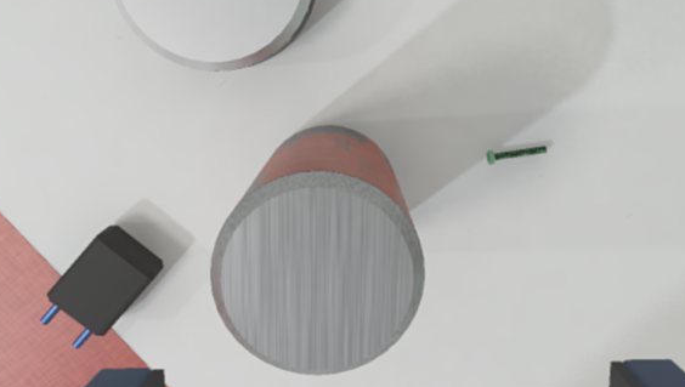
[request] Give me the range from the camera to the can at (320, 256).
[reply] 18.7 centimetres
[request] Give me the range from the camera to the bolt at (514, 153).
[reply] 29.8 centimetres
[request] Give me the range from the camera to the point at (615, 46).
[reply] 29.0 centimetres
